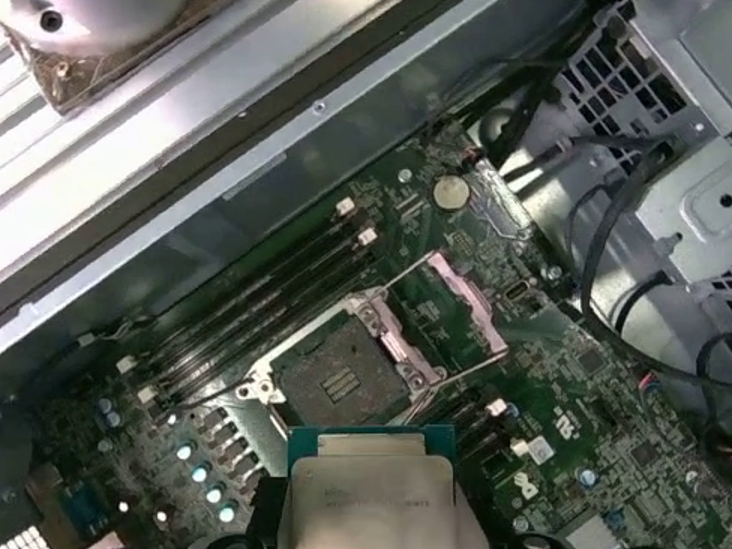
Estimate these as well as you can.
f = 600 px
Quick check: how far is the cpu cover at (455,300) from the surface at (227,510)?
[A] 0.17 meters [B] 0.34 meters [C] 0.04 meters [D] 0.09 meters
[A] 0.17 meters
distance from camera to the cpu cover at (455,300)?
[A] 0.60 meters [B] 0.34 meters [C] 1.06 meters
[B] 0.34 meters
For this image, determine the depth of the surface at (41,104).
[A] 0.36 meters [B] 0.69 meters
[A] 0.36 meters
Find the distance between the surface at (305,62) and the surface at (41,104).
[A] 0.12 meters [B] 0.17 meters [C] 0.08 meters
[B] 0.17 meters
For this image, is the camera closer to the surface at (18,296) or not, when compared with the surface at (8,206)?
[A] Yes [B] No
[A] Yes
